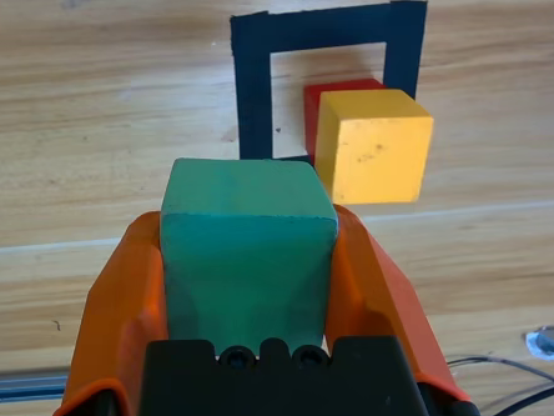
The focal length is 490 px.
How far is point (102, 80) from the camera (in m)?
0.27
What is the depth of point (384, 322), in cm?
9.6
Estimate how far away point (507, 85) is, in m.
0.28
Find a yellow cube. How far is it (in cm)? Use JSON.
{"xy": [373, 135], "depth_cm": 20.3}
